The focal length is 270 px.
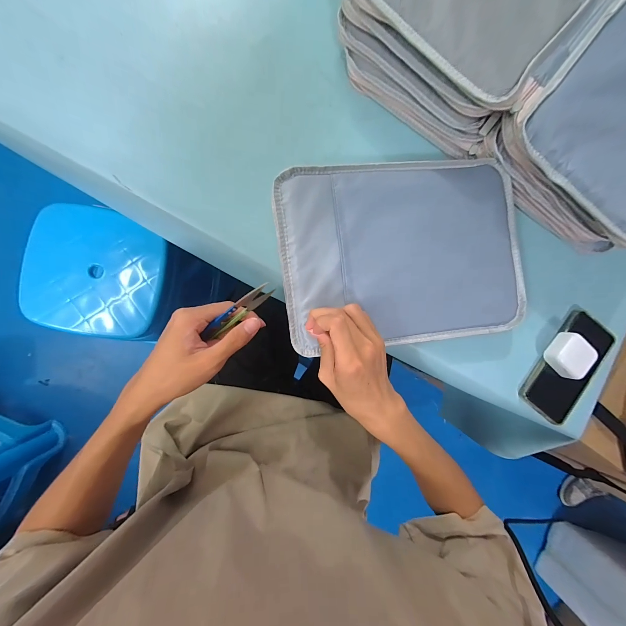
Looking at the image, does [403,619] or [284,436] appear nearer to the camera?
[403,619]

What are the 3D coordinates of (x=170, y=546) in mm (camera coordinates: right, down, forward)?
(-139, 228, 267)

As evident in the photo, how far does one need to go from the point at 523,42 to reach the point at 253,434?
0.614m

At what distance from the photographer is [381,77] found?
35.3 centimetres

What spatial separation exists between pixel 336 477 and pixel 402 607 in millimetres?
219

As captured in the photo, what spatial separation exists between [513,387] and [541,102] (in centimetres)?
35.6

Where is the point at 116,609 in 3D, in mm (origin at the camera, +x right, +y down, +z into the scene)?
(-147, 221, 204)

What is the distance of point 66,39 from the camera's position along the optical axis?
12.75 inches

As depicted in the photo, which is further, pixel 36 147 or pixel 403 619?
pixel 36 147

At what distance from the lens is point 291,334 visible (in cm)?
34.0

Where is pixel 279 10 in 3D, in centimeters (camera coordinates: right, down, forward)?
(-4.2, -38.7, 35.0)

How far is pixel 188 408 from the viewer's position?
47.8 centimetres

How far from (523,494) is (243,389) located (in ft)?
5.234

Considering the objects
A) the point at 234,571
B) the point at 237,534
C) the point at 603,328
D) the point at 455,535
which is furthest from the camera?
the point at 603,328

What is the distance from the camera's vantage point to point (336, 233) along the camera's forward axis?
334 millimetres

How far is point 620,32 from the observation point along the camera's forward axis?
0.955 feet

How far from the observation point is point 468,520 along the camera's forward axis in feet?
1.139

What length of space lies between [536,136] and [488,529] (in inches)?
17.99

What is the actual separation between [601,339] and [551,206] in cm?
21.7

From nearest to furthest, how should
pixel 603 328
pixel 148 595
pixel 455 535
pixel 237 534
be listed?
pixel 148 595 → pixel 237 534 → pixel 455 535 → pixel 603 328

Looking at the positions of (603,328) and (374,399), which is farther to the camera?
(603,328)

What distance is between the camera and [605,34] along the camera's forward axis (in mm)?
290

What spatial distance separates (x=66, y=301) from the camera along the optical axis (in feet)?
1.896
